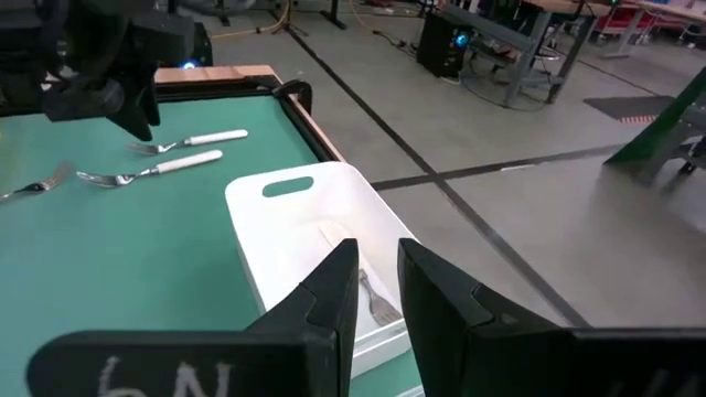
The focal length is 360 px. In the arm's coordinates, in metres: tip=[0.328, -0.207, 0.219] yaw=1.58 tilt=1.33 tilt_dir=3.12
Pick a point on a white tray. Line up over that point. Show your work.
White tray: pixel (293, 238)
Spot straight below the gripper: below the picture
Offset right in the picture ~ -0.047 m
Offset up in the picture ~ 0.225 m
Picture right, in the arm's axes = (cos(yaw), sin(yaw)) = (cos(1.58), sin(1.58)) = (-0.009, 1.000)
Picture up, in the arm's axes = (-sin(yaw), cos(yaw)) = (-1.000, -0.009)
Move = offset right * picture right + offset up * picture up = -0.047 * (-0.009, 1.000) + 0.225 * (-1.000, -0.009) = (-0.225, -0.049) m
New position = tip + move = (0.328, -0.207) + (-0.225, -0.049) = (0.103, -0.256) m
Distance to move = sqrt((-0.225)**2 + (-0.049)**2) = 0.230 m
Already lined up (within 0.02 m)? 0.230 >= 0.02, so no
